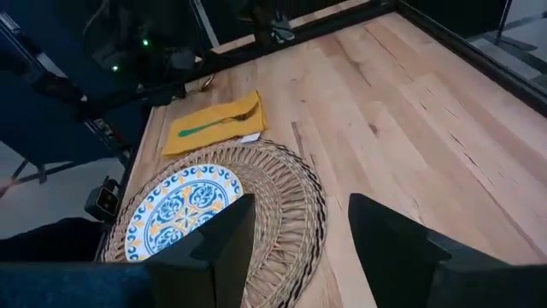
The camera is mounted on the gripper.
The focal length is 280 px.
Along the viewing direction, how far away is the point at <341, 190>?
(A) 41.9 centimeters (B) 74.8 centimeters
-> A
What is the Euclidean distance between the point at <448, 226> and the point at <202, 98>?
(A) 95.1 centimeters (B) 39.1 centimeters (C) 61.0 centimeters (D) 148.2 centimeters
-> C
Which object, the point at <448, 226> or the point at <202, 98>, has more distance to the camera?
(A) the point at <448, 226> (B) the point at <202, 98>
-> B
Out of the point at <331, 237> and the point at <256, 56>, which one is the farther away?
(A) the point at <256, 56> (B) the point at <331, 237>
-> A
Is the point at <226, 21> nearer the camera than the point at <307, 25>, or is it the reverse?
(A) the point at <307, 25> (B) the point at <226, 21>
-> A
